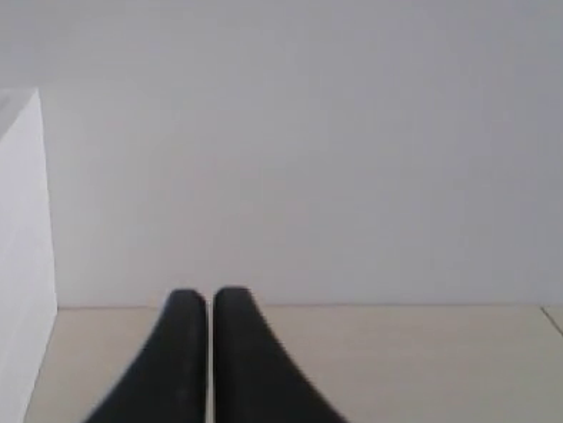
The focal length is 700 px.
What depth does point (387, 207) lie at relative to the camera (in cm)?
71.9

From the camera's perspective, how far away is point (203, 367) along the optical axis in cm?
9.2

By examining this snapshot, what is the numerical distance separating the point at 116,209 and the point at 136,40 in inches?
6.80

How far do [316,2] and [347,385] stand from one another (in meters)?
0.342

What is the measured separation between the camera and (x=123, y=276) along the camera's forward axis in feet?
2.382

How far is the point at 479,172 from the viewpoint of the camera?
71.1cm

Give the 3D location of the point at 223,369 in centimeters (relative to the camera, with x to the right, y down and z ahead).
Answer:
(-0.8, 2.0, 9.3)

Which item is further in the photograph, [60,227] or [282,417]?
[60,227]

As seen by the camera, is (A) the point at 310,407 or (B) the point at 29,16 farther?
(B) the point at 29,16

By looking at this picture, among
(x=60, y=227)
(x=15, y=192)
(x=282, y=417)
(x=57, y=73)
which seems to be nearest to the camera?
(x=282, y=417)

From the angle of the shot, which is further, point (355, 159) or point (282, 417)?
point (355, 159)

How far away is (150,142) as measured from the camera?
0.660m

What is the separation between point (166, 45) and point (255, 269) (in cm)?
25.2

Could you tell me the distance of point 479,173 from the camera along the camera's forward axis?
0.712m

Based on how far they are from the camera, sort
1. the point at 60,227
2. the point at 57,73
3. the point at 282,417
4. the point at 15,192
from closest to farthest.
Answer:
the point at 282,417 < the point at 15,192 < the point at 57,73 < the point at 60,227

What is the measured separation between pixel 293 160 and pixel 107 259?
0.215 m

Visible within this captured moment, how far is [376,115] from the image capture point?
2.202 feet

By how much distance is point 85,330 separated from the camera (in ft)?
2.312

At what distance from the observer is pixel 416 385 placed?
662mm

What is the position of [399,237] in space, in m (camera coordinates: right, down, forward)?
(0.119, 0.026, 0.737)

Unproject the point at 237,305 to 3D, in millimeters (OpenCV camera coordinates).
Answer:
(-7, 15, 111)

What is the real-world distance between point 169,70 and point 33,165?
149mm

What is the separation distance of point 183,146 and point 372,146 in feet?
0.595
